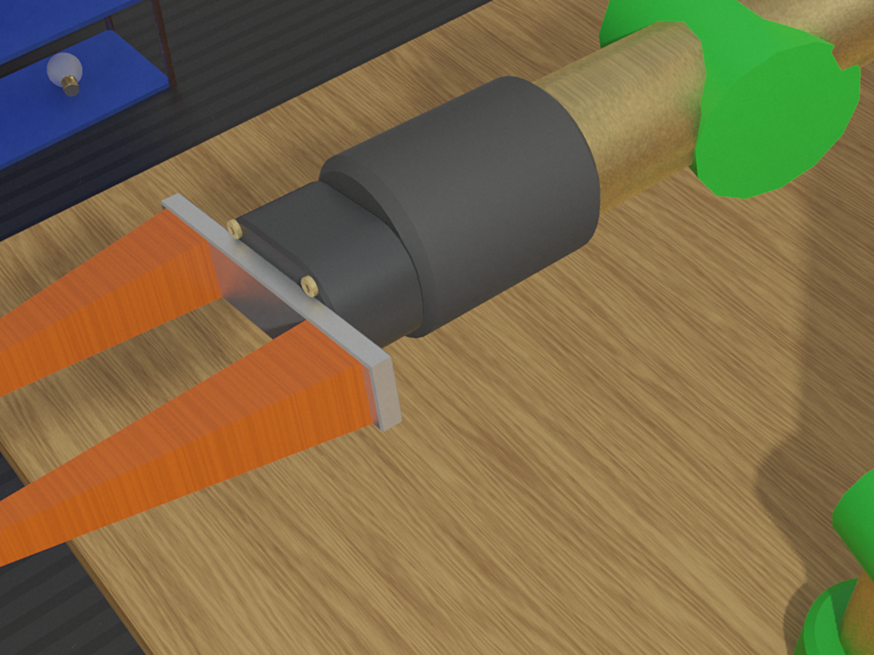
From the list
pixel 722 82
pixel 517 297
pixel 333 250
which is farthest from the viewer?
pixel 517 297

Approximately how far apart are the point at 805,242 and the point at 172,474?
591 millimetres

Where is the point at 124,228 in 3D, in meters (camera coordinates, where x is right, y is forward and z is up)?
(-0.192, 0.812, 0.061)

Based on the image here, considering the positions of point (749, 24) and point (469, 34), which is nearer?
point (749, 24)

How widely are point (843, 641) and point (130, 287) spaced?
384 millimetres

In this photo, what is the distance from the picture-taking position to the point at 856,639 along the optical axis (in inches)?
21.90

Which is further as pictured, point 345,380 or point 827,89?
point 827,89

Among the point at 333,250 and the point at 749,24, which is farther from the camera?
the point at 749,24

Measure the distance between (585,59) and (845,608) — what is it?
13.14 inches

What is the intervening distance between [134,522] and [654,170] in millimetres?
404

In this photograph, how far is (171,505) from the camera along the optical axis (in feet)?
2.210

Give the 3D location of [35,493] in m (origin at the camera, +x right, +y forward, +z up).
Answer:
(-0.081, 0.266, -0.034)

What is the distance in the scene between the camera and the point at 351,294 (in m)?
0.301

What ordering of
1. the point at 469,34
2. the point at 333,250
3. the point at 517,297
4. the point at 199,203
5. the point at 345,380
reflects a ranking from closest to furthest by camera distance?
the point at 345,380 < the point at 333,250 < the point at 517,297 < the point at 199,203 < the point at 469,34

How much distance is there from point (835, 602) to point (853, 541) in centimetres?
7.8

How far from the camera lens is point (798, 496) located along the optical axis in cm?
66.8

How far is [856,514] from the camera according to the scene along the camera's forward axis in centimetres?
51.6

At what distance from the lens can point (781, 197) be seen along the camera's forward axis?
32.14 inches

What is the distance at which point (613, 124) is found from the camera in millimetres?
341

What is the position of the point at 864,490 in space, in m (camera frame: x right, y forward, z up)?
(0.167, 0.515, -0.064)

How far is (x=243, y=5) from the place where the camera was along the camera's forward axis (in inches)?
94.09

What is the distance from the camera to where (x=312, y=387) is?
0.279 m

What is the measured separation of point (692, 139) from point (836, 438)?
379 millimetres
